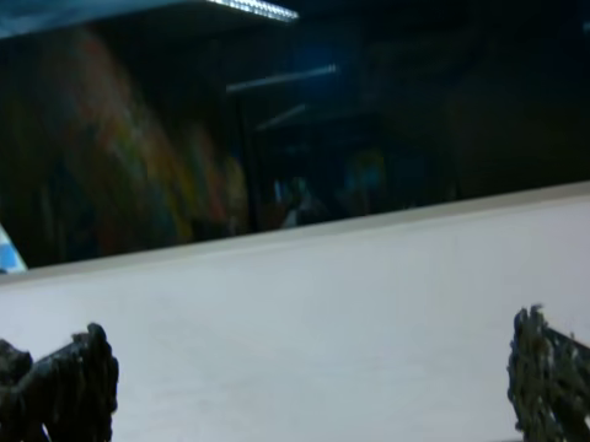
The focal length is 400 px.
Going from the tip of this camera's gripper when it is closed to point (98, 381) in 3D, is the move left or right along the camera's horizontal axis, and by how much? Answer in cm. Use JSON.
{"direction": "left", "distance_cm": 4.6}

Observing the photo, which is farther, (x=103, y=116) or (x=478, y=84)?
(x=103, y=116)

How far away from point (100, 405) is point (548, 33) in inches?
31.41

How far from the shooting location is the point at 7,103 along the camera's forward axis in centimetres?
75.7

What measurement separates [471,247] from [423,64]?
0.316m

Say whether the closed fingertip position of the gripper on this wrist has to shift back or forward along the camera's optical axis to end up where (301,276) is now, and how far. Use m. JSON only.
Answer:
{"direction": "forward", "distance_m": 0.546}

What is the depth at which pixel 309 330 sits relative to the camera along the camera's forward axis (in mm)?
640

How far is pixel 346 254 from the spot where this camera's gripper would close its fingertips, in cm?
54.5

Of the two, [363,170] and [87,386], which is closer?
[87,386]

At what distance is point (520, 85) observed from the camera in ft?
2.124

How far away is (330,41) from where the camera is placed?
2.250 feet

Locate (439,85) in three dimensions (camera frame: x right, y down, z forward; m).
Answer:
(0.244, -0.229, 0.664)

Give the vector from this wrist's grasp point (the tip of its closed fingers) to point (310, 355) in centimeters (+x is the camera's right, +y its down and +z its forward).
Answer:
(2.4, 18.1, 54.5)

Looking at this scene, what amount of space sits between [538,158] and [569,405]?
2.265 ft

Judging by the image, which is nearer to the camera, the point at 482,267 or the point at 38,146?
the point at 482,267

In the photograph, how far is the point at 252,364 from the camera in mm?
649

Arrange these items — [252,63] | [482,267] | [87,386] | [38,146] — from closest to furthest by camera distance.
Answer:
[87,386], [482,267], [252,63], [38,146]

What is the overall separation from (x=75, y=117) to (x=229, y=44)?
1.039ft

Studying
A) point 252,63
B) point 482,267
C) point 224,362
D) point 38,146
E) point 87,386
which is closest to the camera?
point 87,386

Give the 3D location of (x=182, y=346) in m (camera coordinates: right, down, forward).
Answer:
(-0.185, 0.208, 0.661)

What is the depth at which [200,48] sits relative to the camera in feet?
2.338

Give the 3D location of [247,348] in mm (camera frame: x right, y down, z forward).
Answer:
(-76, 207, 650)

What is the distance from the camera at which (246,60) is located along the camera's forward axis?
70.4cm

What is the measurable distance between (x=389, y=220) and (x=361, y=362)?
0.231 m

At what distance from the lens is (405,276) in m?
0.624

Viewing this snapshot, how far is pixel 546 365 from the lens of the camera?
0.248ft

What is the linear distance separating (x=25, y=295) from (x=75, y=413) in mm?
742
